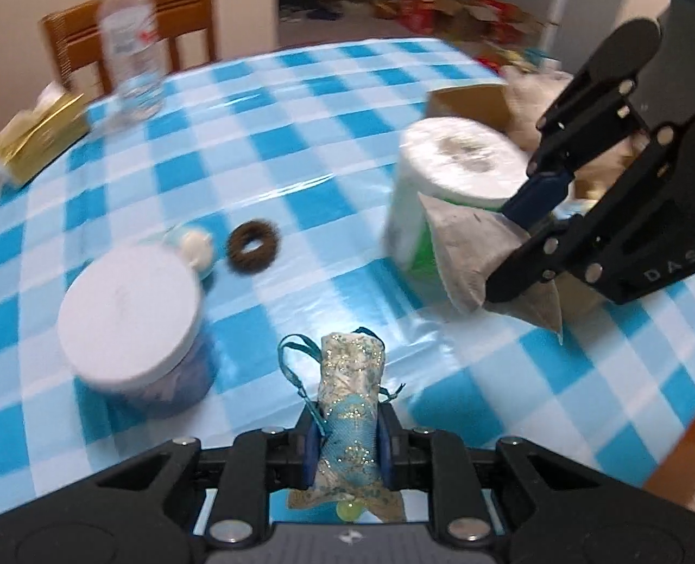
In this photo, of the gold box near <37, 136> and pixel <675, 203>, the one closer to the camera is pixel <675, 203>.
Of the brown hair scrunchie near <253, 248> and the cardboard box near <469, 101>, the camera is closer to the brown hair scrunchie.
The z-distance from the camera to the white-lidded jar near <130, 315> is 207 mm.
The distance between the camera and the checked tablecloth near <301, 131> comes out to 437 mm.
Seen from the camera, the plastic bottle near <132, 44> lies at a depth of 362 mm.
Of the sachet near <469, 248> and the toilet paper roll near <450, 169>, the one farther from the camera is the toilet paper roll.
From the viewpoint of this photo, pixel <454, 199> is 247 mm away.
